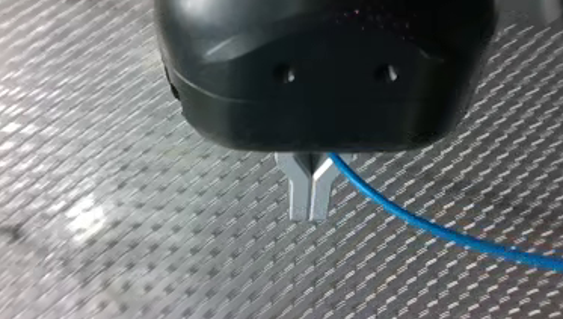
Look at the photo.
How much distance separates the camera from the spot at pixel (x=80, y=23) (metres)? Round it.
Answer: 0.51m.
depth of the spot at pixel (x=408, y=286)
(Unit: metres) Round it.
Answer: 0.44m.
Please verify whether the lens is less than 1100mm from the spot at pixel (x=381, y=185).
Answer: Yep.
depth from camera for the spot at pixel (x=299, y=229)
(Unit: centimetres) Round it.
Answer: 45cm.
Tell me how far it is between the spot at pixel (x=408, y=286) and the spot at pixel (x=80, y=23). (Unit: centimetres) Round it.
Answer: 44cm.
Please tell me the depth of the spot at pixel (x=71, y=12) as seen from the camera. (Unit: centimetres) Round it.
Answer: 51cm.
